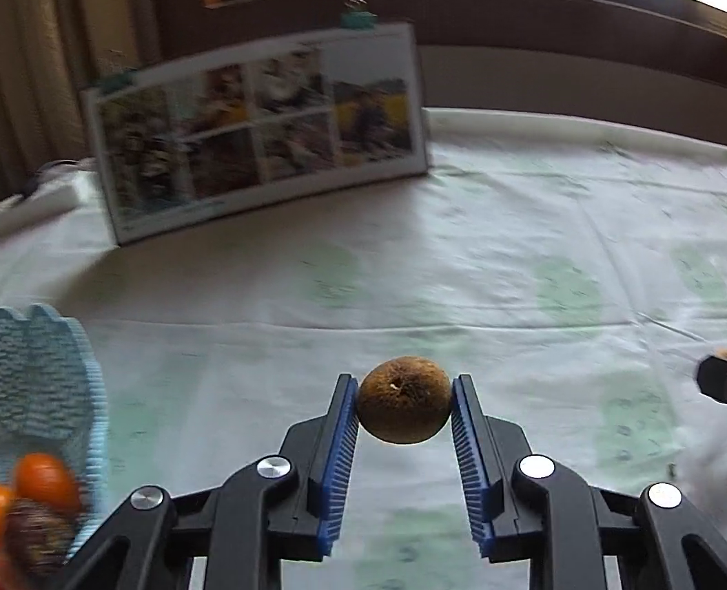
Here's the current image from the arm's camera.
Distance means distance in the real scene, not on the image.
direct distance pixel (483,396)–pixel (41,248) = 43.7 centimetres.
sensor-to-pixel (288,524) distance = 6.7 centimetres.
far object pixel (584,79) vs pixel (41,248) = Pixel (584,79).
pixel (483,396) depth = 20.1 centimetres.
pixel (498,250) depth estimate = 28.5 centimetres.
